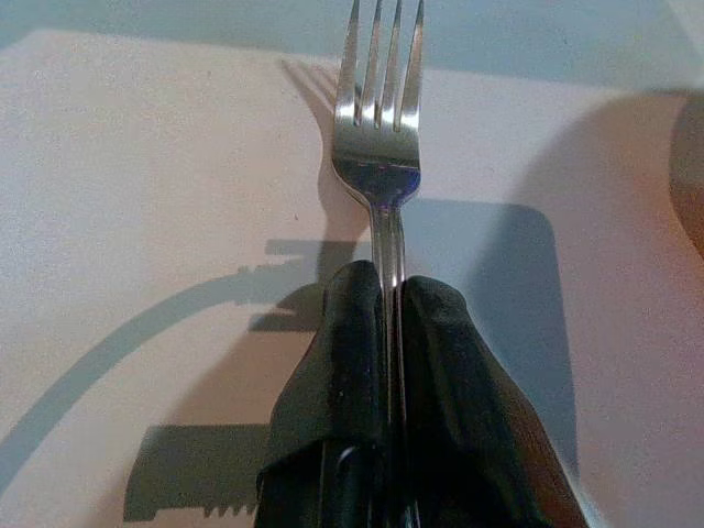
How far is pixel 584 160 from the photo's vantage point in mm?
142

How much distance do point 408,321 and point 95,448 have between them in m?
0.067

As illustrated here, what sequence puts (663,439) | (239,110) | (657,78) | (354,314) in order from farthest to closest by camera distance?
(657,78) → (239,110) → (663,439) → (354,314)

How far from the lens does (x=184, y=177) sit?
0.391ft

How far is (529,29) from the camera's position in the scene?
0.550 ft

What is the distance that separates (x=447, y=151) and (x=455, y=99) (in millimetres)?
23

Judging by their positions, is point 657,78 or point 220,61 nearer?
point 220,61

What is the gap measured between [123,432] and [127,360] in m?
0.015

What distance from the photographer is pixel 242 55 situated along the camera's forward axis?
0.142 meters

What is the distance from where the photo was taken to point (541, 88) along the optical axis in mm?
154

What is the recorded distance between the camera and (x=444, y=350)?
2.76 inches

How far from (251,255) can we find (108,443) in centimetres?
5.0

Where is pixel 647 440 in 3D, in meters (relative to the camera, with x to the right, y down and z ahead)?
(0.067, 0.041, 0.102)

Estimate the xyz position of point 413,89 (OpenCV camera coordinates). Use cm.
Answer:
(1.7, -5.2, 13.3)

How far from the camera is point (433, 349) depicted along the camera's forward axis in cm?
7.1

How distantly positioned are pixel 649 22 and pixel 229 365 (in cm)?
20.8

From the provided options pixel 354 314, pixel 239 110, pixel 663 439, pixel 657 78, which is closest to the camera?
pixel 354 314

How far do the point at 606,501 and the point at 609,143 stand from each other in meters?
0.110

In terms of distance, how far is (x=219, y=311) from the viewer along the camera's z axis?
104mm

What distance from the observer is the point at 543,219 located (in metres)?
0.128

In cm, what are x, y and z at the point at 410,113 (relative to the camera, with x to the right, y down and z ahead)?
(1.6, -4.3, 12.8)

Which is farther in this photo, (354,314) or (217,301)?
(217,301)
